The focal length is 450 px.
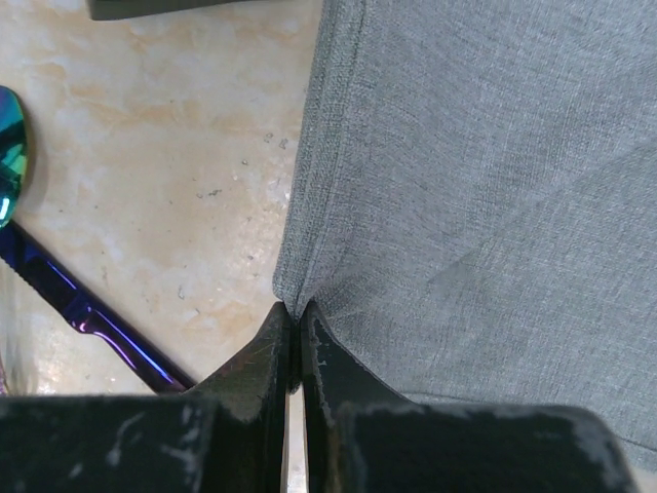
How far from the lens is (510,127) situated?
0.178m

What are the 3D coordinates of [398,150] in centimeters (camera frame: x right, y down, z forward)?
(2.9, -3.9, 18.3)

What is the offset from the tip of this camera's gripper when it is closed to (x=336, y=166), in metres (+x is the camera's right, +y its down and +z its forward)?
(0.013, -0.054, 0.036)

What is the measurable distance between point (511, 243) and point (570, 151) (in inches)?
1.68

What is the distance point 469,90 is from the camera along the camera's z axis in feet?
0.576

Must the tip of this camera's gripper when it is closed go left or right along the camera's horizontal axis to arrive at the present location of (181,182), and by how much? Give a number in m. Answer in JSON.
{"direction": "left", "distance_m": 0.056}

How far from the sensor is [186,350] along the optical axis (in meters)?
0.222

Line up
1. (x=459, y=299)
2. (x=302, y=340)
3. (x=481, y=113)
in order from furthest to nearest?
1. (x=459, y=299)
2. (x=481, y=113)
3. (x=302, y=340)

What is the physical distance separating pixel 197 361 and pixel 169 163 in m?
0.099

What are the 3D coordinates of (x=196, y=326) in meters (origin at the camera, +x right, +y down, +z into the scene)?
(-0.065, 0.039, 0.217)

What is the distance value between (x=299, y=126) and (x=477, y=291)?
4.15 inches

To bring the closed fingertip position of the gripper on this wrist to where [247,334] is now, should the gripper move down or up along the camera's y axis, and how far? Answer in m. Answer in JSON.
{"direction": "down", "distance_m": 0.022}

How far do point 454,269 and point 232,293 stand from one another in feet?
0.337

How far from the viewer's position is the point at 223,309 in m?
0.214

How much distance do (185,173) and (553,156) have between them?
0.155 metres

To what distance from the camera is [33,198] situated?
0.671ft

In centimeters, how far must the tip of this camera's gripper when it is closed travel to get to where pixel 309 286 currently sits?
4.9

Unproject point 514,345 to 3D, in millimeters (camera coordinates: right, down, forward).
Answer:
(84, 45, 204)

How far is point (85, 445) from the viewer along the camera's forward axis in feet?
0.099

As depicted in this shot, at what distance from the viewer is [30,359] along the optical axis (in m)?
0.230

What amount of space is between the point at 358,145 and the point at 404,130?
0.064ft

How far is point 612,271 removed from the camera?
0.193 m

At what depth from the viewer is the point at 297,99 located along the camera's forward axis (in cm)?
18.5

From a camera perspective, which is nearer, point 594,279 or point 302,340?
point 302,340

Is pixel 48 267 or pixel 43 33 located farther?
pixel 48 267

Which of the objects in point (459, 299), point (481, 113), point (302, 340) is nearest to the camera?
point (302, 340)

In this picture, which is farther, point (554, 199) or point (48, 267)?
point (48, 267)
